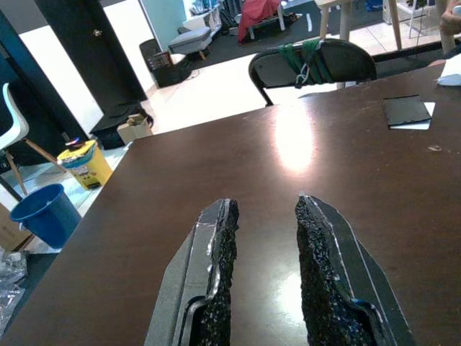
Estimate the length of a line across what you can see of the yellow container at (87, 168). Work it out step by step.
Physical size ≈ 22.6 cm
Edge pixels: (76, 149), (97, 186)
Apparent size = √((97 − 76)² + (186 − 149)²) = 43 px
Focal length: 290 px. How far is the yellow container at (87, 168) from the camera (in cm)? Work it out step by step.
Distance from the camera = focal length × physical size / apparent size = 290 × 22.6 / 43 = 152.4 cm
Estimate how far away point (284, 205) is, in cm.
38.1
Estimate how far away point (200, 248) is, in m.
0.080
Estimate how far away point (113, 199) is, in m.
0.518
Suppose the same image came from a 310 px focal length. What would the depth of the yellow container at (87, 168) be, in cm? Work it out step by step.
Distance from the camera = focal length × physical size / apparent size = 310 × 22.6 / 43 = 162.9 cm
